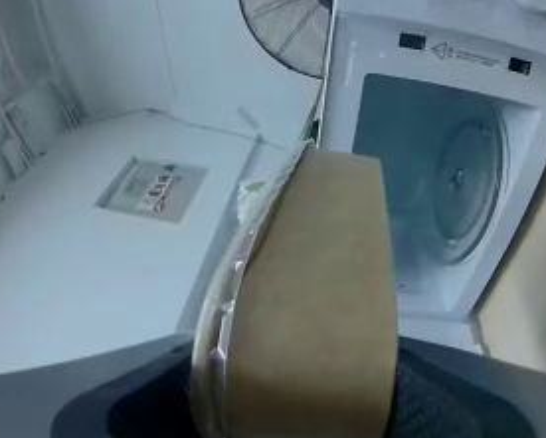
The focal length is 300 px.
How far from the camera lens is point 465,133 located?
1.234 ft

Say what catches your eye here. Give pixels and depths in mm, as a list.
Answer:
- container (313, 312): 78 mm

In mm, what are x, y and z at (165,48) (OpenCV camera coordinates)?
(-734, -1116, 1747)

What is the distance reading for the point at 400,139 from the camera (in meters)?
0.502

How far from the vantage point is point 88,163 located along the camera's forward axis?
181.7 cm

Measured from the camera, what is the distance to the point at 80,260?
134.7 cm

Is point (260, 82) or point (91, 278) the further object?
point (260, 82)

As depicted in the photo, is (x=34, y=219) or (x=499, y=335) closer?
(x=499, y=335)

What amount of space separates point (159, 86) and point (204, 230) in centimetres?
122.7

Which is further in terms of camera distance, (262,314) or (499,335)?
(499,335)

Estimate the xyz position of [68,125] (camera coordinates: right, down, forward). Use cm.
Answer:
(-167.8, -72.1, 211.0)

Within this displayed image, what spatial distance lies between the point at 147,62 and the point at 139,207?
1064 mm

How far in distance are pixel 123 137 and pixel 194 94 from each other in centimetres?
60.9

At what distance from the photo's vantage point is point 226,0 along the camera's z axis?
144.3cm

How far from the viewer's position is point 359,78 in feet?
0.788

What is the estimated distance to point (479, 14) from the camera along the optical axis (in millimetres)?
163

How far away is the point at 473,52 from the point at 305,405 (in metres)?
0.284

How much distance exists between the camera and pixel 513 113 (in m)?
0.258
